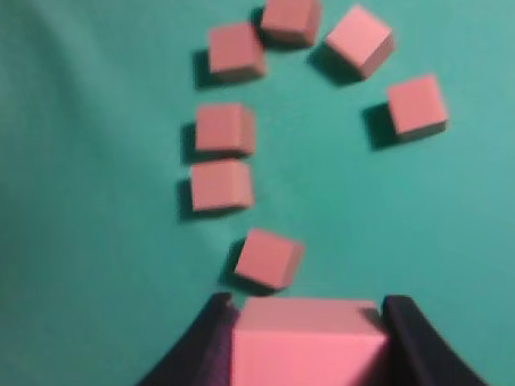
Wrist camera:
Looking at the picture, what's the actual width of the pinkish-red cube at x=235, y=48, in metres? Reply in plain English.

The estimated width of the pinkish-red cube at x=235, y=48 is 0.038 m.

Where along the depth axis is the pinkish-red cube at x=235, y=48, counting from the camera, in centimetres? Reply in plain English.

The camera is separated from the pinkish-red cube at x=235, y=48 by 37.7 cm.

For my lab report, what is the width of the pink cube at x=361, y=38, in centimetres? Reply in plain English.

Side to side, the width of the pink cube at x=361, y=38 is about 3.8 cm.

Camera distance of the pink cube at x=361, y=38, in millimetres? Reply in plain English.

From the viewpoint of this photo, the pink cube at x=361, y=38 is 359 mm away.

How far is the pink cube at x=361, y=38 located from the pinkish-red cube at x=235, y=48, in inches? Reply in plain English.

The distance separating the pink cube at x=361, y=38 and the pinkish-red cube at x=235, y=48 is roughly 3.4 in.

